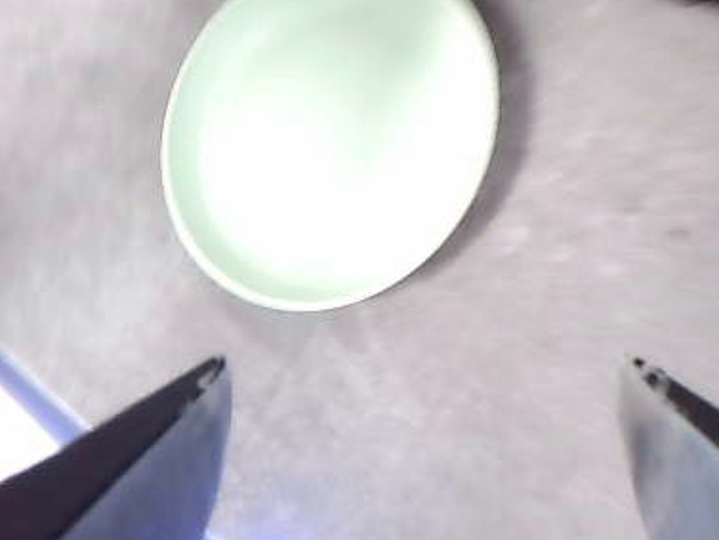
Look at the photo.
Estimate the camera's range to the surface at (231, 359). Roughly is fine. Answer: It's roughly 485 millimetres from the lens.
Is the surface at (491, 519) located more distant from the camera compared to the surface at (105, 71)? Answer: no
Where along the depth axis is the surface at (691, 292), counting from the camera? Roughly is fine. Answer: It's 377 millimetres away.
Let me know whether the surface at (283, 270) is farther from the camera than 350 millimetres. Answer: yes
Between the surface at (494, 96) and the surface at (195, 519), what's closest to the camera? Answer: The surface at (195, 519) is nearer.
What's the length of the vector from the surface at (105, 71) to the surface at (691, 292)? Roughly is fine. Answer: It's about 387 millimetres.
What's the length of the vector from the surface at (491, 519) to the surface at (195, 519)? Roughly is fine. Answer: It comes to 310 millimetres.
